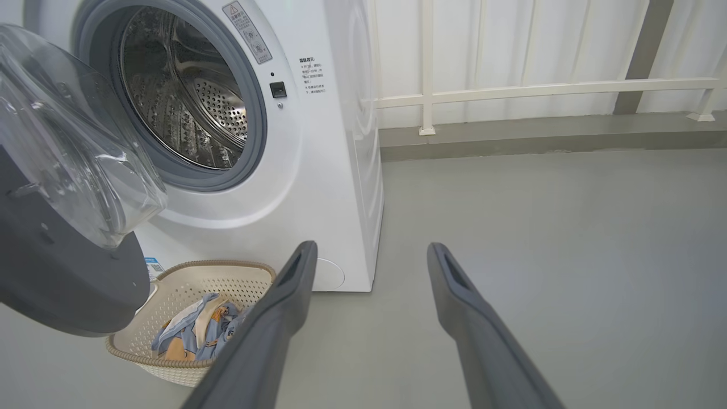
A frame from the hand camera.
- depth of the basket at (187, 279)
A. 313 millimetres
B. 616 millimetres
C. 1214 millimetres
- B.
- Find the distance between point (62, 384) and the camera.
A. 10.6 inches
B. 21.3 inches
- B.
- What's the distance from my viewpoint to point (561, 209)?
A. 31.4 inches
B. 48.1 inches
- A.
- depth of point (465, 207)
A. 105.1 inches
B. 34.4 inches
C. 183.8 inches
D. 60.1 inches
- B.
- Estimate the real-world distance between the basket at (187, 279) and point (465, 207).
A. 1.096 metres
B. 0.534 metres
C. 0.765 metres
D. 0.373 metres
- C.
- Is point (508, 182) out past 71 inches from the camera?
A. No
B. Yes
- A.
